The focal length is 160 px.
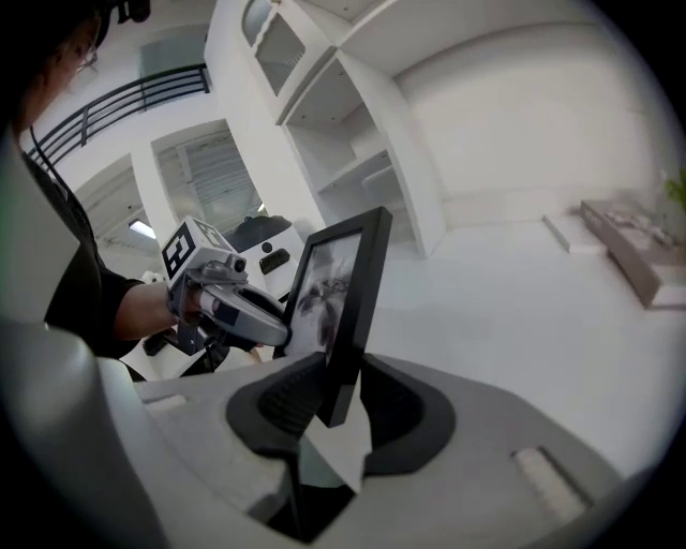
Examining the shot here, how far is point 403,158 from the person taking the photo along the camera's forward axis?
27.8cm

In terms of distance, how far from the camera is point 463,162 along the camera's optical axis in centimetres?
34.1

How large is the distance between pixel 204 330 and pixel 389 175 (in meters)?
0.638

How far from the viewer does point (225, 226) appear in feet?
12.656

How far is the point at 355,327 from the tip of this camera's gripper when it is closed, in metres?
0.023

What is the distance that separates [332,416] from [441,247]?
40.7 cm

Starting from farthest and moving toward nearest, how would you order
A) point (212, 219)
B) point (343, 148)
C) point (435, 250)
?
point (212, 219)
point (343, 148)
point (435, 250)

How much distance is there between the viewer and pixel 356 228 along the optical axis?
0.407ft

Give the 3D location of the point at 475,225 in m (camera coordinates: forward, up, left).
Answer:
(0.387, 0.140, -0.385)

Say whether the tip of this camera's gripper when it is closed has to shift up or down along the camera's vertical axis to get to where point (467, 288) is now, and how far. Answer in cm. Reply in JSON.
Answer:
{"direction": "up", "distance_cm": 2.8}

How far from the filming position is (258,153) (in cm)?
98.8

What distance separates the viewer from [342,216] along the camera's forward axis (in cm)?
53.0

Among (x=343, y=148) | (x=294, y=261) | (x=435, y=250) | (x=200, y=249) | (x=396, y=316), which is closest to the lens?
(x=200, y=249)

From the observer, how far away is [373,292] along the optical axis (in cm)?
10.8

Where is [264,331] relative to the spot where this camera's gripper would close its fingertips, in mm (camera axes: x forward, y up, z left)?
(30, -2, 67)

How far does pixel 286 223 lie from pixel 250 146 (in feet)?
2.978

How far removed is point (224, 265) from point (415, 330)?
26.6cm

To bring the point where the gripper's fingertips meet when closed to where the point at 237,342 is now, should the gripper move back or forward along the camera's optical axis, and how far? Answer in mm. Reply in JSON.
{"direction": "forward", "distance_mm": 55}

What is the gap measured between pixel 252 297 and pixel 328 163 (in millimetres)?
496

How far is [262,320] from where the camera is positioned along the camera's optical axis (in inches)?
5.42

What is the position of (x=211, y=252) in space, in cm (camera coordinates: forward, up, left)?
(15.3, 2.4, 15.0)

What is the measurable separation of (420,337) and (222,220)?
16.314 feet

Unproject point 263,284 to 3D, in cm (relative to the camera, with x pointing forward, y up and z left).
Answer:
(73.8, -5.6, 39.3)

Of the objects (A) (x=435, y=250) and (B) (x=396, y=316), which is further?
(A) (x=435, y=250)

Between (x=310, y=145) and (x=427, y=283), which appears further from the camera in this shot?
(x=310, y=145)

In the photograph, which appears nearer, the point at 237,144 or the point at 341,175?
the point at 341,175

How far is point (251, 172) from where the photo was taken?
124.0 centimetres
